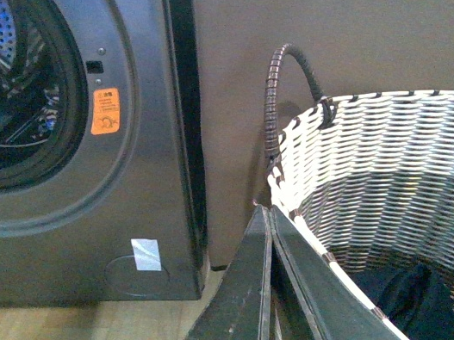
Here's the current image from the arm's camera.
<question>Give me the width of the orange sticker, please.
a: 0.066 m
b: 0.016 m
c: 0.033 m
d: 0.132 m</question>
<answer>c</answer>
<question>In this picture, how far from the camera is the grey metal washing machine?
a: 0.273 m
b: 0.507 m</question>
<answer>b</answer>
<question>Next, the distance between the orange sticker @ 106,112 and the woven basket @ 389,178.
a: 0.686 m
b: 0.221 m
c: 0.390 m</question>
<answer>c</answer>
